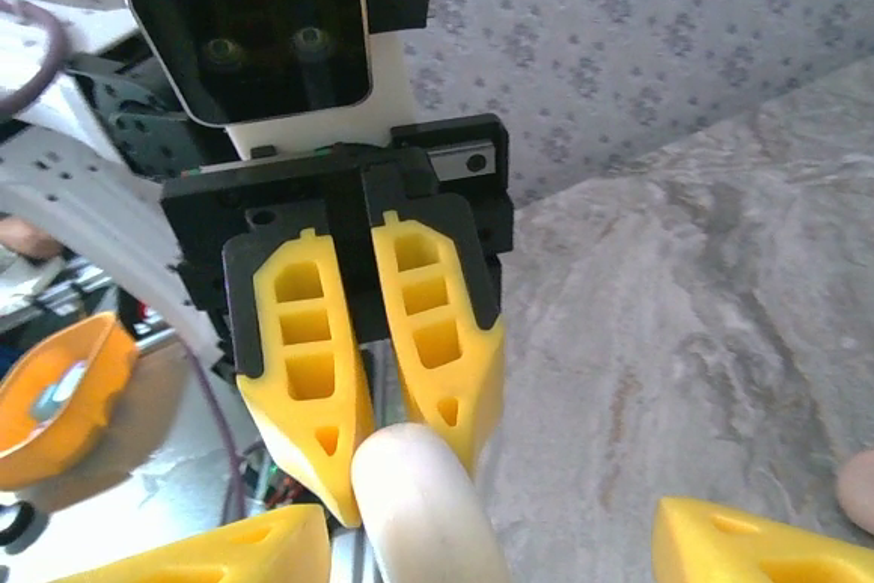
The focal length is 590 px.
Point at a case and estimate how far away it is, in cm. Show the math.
Location: (434, 547)
Endpoints: (382, 571), (490, 525)
Size in the image = sqrt((490 - 382)^2 + (571 - 525)^2) = 117 px
Real size ≈ 2.0 cm
Distance = focal length * real size / size in the image = 590 * 2.0 / 117 = 10.1 cm
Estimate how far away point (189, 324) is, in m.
0.418
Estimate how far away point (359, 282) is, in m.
0.176
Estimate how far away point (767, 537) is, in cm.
7.5
